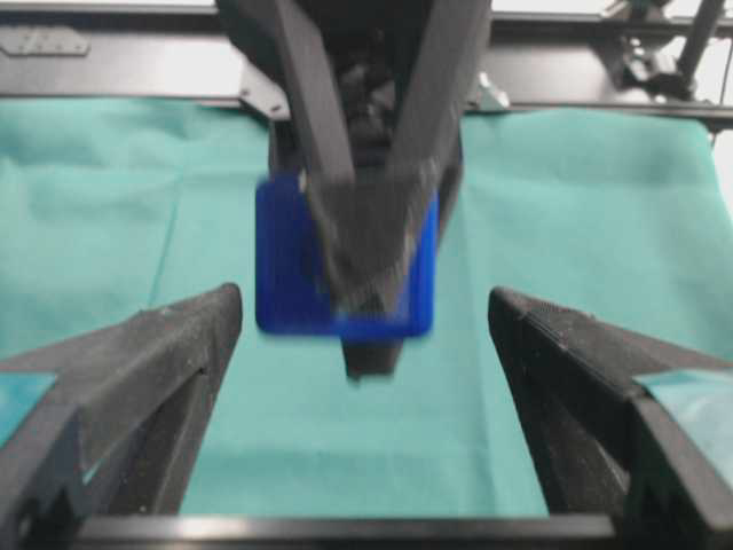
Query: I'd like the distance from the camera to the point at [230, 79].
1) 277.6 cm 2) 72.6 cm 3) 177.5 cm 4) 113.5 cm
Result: 2
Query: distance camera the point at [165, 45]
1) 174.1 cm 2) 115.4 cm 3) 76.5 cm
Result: 3
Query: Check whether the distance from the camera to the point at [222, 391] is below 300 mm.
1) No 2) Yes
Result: 1
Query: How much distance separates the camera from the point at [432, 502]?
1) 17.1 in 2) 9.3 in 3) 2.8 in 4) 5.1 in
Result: 1
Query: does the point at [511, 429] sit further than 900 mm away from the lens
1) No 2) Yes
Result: 1
